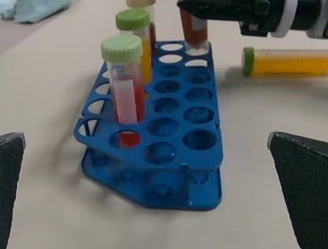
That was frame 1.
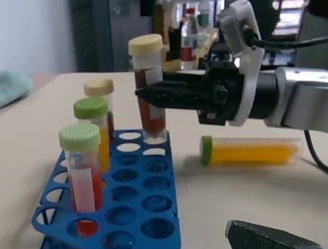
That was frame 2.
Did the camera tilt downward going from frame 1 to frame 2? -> no
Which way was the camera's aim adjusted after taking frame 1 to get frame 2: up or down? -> up
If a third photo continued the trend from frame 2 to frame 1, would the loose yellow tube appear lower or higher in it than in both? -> higher
